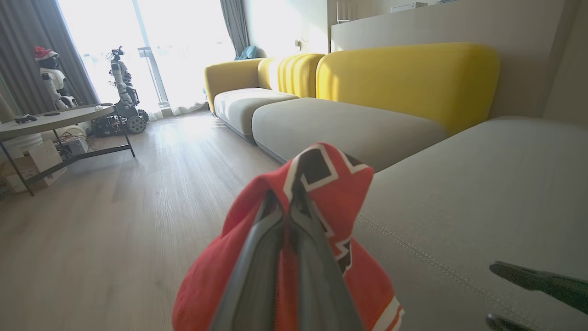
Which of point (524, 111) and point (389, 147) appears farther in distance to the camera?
point (524, 111)

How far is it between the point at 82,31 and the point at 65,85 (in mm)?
807

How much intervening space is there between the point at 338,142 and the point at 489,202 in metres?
0.56

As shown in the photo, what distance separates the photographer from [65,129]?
2319mm

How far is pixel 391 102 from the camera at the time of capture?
4.271ft

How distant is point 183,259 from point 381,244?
0.80m

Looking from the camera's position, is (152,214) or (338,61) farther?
(338,61)

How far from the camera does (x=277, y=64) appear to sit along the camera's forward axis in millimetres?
2467

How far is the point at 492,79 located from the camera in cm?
105.5

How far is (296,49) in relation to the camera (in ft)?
8.70

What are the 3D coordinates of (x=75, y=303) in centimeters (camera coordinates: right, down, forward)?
(-77.3, 51.6, 75.3)

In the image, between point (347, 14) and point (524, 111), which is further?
point (347, 14)

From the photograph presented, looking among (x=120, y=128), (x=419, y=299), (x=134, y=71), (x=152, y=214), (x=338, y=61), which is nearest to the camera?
(x=419, y=299)

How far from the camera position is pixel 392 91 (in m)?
1.29

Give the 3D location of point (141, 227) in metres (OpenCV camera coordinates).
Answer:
(-0.756, 0.345, 1.112)

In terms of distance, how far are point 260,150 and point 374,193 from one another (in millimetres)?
1422

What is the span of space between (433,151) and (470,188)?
0.24m

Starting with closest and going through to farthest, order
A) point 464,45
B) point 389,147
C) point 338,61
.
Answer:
1. point 389,147
2. point 464,45
3. point 338,61

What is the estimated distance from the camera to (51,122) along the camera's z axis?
1448 mm

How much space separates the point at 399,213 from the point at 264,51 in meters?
3.51

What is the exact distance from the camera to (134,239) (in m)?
1.04

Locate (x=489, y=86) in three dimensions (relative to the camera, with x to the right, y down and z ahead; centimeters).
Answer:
(96.7, -35.7, 106.1)

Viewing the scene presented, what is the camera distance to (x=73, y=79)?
2741 mm
